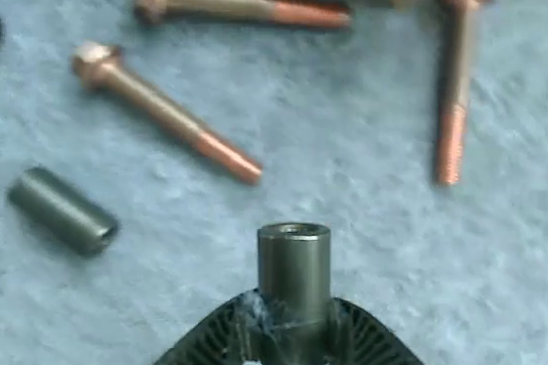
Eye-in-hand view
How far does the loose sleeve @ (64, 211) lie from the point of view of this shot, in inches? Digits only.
6.3

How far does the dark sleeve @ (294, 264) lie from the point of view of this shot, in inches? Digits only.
3.8

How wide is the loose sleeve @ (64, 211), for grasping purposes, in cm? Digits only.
1.6

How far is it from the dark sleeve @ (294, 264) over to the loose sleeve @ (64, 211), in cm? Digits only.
10.6

